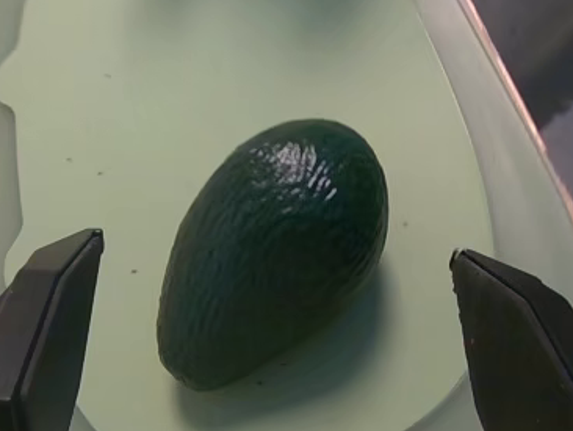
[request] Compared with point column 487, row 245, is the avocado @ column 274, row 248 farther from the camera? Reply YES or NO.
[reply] NO.
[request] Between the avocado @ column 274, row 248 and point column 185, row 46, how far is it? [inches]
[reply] About 5.6 inches.
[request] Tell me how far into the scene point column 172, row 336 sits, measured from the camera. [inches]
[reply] About 7.0 inches.
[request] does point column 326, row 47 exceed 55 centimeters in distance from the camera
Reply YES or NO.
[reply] NO.
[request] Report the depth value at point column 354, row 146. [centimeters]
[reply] About 17.8 centimeters.
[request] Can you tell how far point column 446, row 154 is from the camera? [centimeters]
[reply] About 22.4 centimeters.
